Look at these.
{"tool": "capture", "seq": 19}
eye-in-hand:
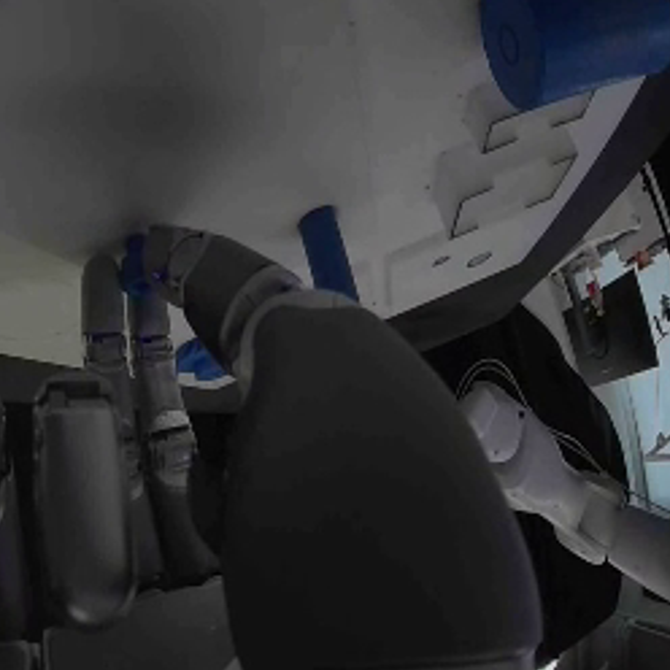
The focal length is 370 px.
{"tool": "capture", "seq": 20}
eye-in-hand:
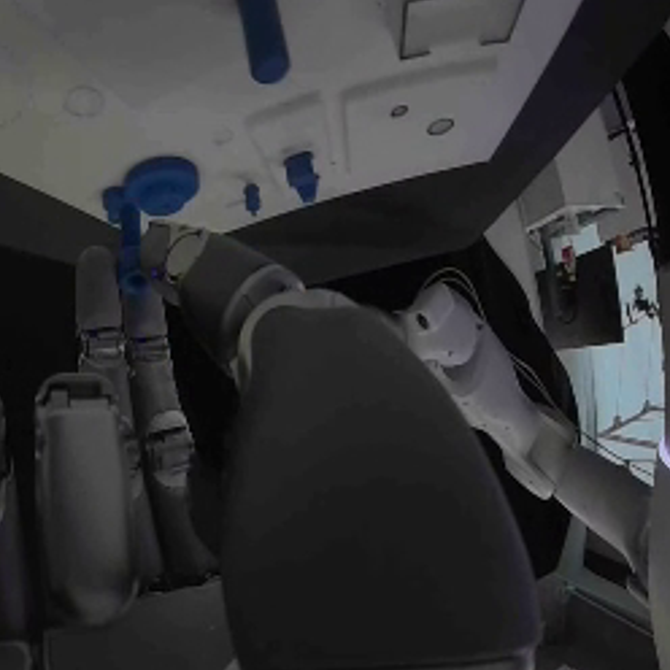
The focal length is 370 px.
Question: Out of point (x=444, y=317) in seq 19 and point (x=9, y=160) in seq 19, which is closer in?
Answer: Point (x=9, y=160) in seq 19 is closer.

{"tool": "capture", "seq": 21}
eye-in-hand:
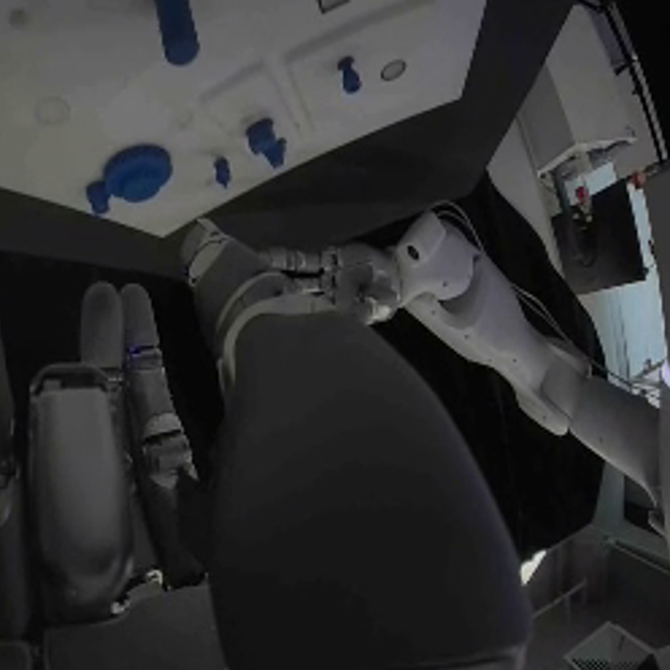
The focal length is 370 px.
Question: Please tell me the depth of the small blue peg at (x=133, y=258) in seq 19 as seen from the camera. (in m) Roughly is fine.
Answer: It's roughly 0.11 meters from the lens.

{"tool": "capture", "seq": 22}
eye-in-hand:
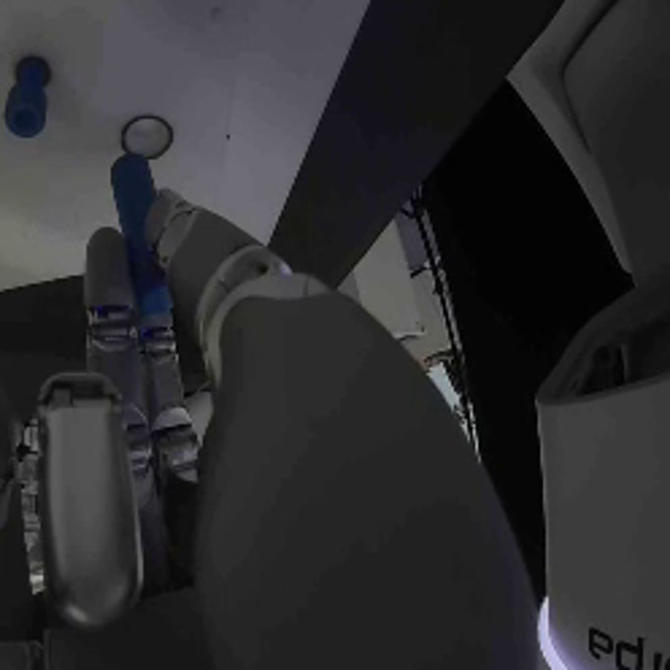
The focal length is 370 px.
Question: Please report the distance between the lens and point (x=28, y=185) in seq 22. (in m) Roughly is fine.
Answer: It's 0.12 meters away.

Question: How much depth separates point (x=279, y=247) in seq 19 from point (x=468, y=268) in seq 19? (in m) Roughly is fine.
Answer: It's 0.17 meters deeper.

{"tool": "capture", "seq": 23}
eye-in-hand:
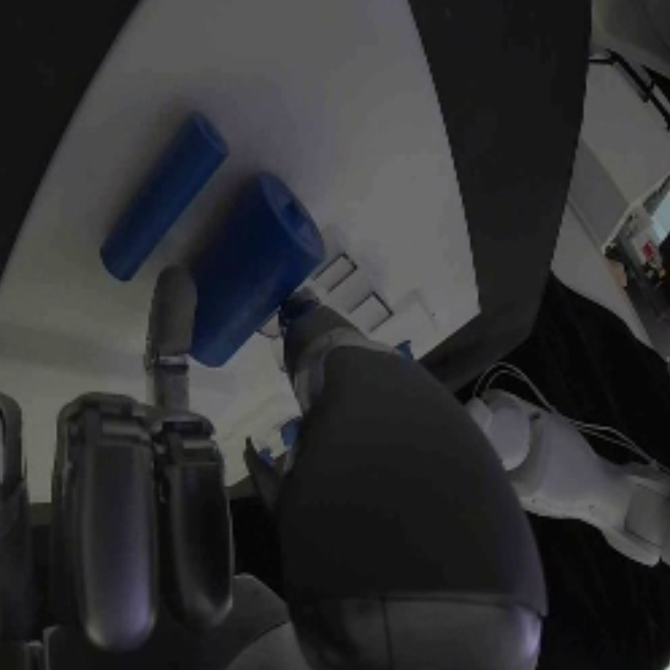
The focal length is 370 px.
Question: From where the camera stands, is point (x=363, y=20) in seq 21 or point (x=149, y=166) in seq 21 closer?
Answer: It's point (x=363, y=20) in seq 21.

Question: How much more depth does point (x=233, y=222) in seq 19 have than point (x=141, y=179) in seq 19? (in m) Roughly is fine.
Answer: Roughly 0.04 meters farther from the camera.

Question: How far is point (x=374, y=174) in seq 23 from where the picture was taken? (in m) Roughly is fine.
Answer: Roughly 0.16 meters from the viewpoint.

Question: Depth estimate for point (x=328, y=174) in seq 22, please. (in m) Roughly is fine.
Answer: Approximately 0.21 meters.

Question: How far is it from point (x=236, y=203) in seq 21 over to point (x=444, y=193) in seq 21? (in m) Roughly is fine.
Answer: Approximately 0.45 meters.

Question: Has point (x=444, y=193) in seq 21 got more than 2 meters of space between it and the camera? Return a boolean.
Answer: false

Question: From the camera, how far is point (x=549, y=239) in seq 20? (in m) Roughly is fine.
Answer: Maybe 1.71 meters.

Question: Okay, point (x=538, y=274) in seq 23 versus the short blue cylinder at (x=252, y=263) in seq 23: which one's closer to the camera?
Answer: The short blue cylinder at (x=252, y=263) in seq 23 is nearer.

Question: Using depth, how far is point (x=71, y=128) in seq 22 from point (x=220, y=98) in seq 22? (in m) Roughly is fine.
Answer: Approximately 0.06 meters.

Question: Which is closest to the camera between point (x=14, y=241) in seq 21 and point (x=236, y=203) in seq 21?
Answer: point (x=14, y=241) in seq 21

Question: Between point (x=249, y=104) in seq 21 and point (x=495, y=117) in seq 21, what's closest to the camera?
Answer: That's point (x=249, y=104) in seq 21.

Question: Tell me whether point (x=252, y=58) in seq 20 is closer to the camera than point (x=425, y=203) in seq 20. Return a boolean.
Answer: true

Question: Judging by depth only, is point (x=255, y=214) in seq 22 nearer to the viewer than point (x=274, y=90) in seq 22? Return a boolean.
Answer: false

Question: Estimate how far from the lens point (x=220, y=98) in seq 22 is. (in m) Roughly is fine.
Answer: Roughly 0.13 meters.

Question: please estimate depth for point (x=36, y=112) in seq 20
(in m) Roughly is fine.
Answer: I'd estimate 0.14 meters.

